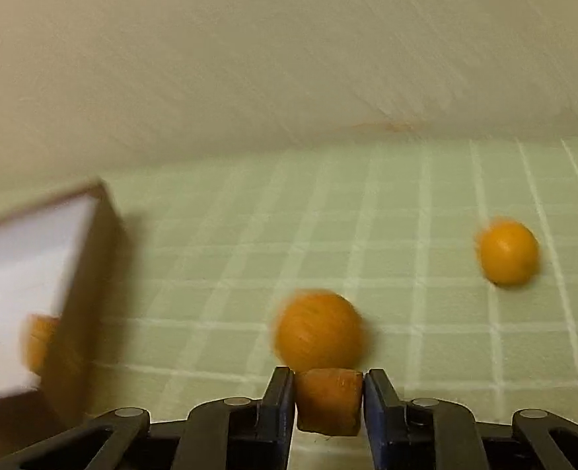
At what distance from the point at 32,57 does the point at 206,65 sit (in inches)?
8.25

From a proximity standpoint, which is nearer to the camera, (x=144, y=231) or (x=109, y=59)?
(x=144, y=231)

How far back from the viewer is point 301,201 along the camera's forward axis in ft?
1.15

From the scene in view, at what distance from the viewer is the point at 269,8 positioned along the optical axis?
0.38 metres

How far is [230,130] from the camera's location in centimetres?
45.7

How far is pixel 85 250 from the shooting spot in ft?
0.94

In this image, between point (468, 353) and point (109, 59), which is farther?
point (109, 59)

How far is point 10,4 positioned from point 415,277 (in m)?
0.49

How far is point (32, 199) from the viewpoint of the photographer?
47.7 cm

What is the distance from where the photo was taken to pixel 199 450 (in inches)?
3.00

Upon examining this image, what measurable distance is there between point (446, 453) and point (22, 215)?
0.38 m

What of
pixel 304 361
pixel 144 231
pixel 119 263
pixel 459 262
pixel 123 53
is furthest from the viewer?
pixel 123 53

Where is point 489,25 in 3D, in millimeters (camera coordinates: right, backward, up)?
(155, -344, 169)

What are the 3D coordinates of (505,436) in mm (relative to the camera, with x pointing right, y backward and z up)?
(40, -80, -38)

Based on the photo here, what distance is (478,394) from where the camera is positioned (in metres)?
0.19

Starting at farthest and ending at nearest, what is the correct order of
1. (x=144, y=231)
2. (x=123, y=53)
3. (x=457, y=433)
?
(x=123, y=53), (x=144, y=231), (x=457, y=433)

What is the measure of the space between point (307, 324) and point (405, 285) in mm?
76

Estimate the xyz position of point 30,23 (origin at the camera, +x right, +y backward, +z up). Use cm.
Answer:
(-27.5, -43.5, 22.4)

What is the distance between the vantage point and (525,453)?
7.4 cm

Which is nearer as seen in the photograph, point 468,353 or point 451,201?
point 468,353

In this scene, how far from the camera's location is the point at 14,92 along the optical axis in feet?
1.60

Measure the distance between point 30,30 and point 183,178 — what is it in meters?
0.25

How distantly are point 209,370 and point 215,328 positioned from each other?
31 mm
